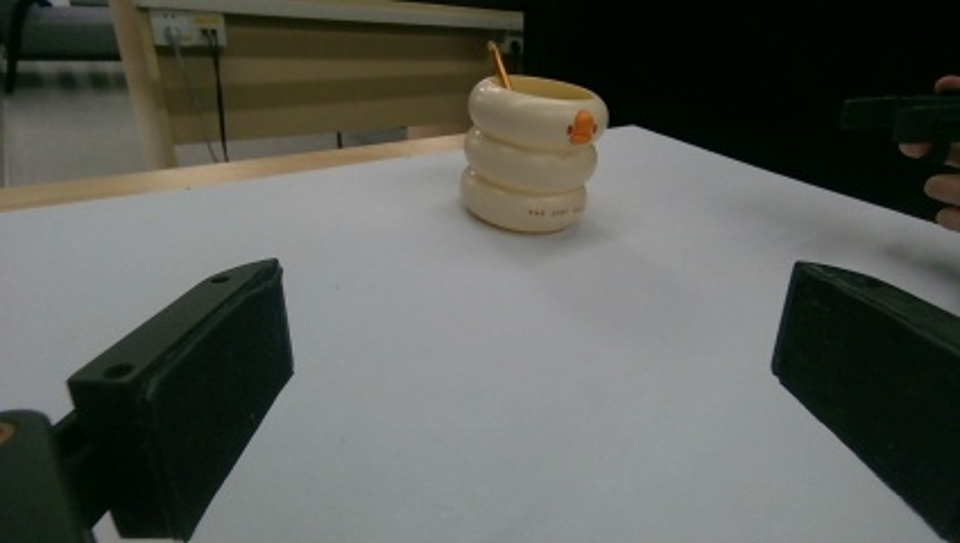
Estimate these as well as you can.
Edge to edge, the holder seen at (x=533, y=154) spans 9.9cm.
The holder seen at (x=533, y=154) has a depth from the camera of 34.3cm.
